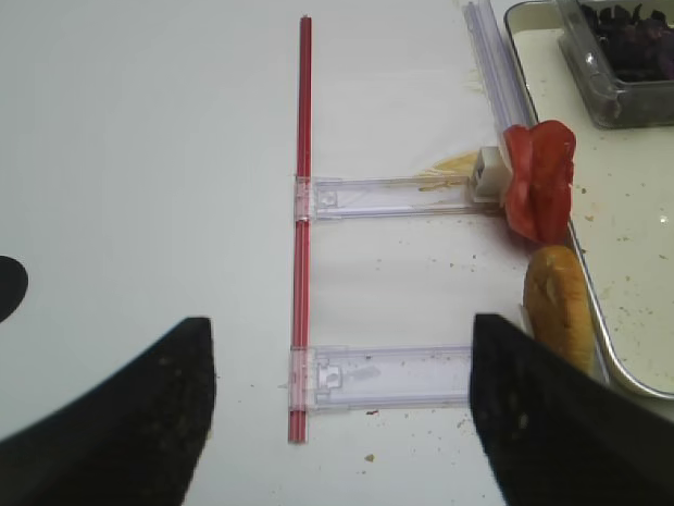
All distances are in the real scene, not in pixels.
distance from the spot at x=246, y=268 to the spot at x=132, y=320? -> Approximately 3 inches
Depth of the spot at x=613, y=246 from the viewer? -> Approximately 15 inches
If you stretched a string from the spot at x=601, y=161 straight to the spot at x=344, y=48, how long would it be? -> Approximately 10 inches
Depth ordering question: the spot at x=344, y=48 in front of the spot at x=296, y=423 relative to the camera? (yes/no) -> No
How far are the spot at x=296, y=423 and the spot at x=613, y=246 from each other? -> Approximately 10 inches
